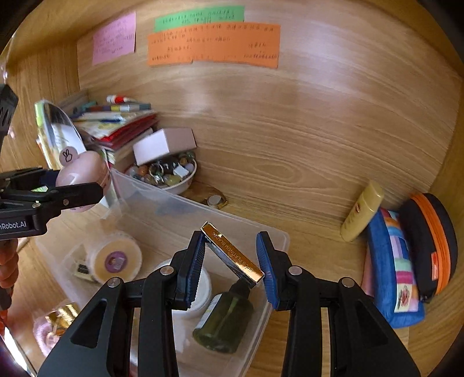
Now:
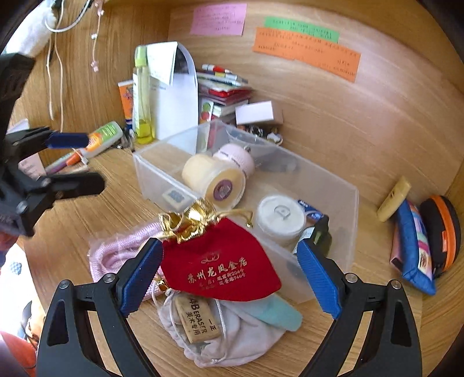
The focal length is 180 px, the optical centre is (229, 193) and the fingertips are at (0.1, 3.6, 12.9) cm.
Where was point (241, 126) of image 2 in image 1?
[142, 167]
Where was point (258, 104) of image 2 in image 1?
[153, 135]
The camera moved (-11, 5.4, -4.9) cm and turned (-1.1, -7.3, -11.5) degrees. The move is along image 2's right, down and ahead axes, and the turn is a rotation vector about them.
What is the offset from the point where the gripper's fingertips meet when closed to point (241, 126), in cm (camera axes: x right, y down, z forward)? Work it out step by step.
Match in image 1: (142, 167)
Lens distortion: too large to triangulate
Depth ≈ 31.3 cm
Right of the camera ≈ 2.3 cm
Down from the camera ≈ -12.3 cm
Offset = (right, down, depth) - fingertips = (2.3, -12.3, 31.3) - (0.1, 3.6, 12.9) = (2.2, -15.9, 18.4) cm
Between the fingers? no
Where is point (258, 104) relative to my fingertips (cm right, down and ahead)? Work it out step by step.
Match in image 1: (153, 135)
Lens distortion: too large to triangulate
Depth ≈ 28.1 cm
Right of the camera ≈ 5.0 cm
Down from the camera ≈ -15.4 cm
Offset = (right, down, depth) - fingertips = (5.0, -15.4, 28.1) - (0.1, 3.6, 12.9) = (4.9, -19.0, 15.2) cm
Between the fingers? no
